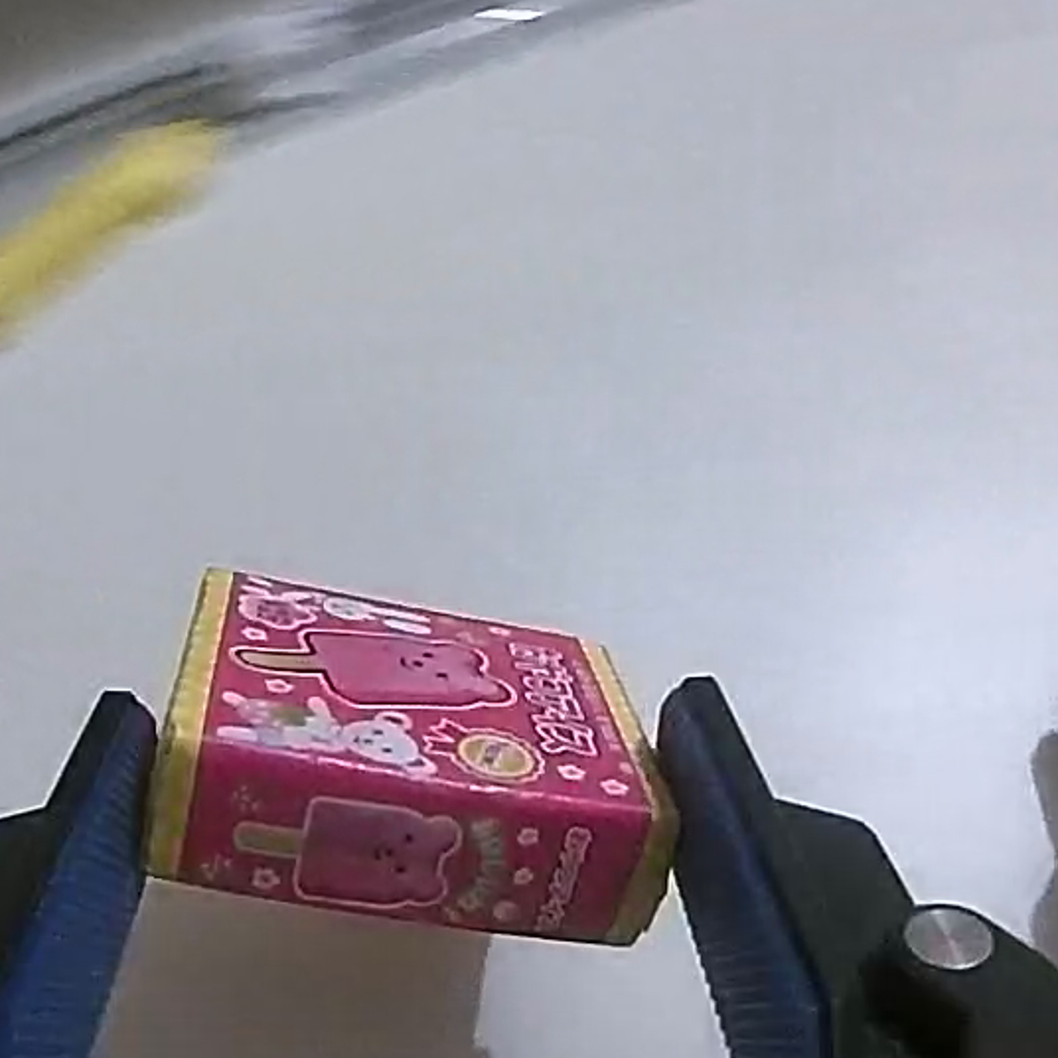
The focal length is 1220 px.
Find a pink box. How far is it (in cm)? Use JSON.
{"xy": [413, 782], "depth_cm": 10.4}
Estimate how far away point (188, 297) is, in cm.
23.3
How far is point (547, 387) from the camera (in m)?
0.210
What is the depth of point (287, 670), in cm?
11.8
